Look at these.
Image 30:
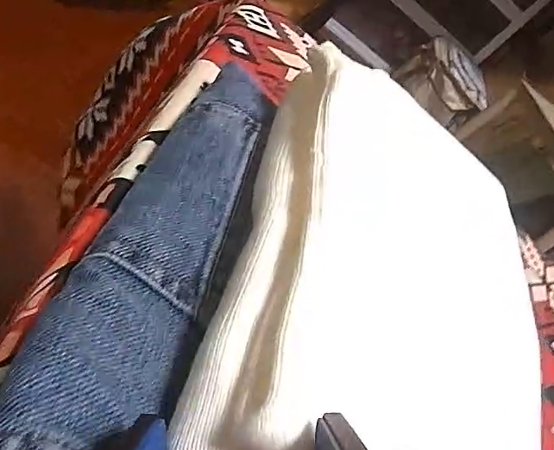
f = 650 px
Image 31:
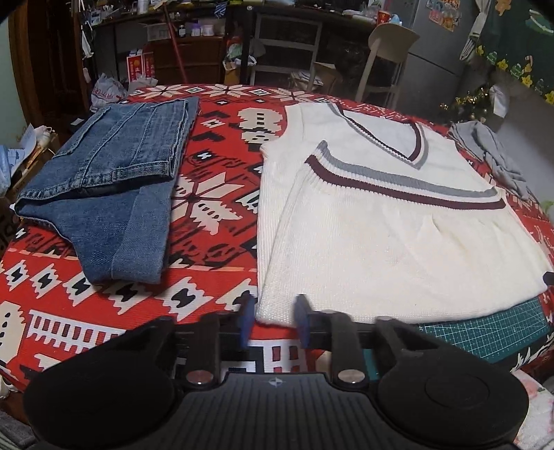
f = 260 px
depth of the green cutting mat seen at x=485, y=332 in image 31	16.5 centimetres
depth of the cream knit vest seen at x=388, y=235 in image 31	21.3 centimetres
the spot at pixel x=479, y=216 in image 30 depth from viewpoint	28.2 centimetres
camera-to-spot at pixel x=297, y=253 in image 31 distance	19.2 centimetres
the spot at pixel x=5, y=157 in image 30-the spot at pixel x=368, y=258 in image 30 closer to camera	The spot at pixel x=368, y=258 in image 30
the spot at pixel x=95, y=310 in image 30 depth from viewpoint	18.7 centimetres
